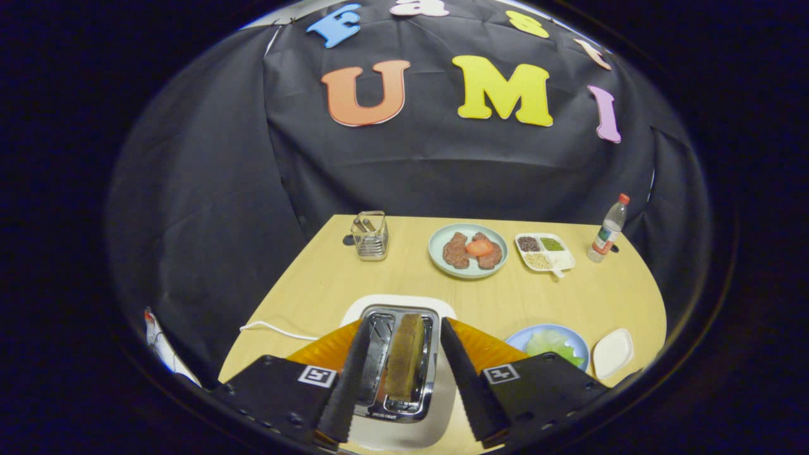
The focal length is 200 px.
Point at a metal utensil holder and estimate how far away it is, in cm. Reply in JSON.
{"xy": [371, 236], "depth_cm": 44.9}
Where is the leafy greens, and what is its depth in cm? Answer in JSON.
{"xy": [555, 344], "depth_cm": 22.4}
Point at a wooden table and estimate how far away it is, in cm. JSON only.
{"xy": [316, 284], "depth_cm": 42.2}
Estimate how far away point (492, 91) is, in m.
0.484
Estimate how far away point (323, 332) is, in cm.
31.1
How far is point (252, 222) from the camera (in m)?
0.616
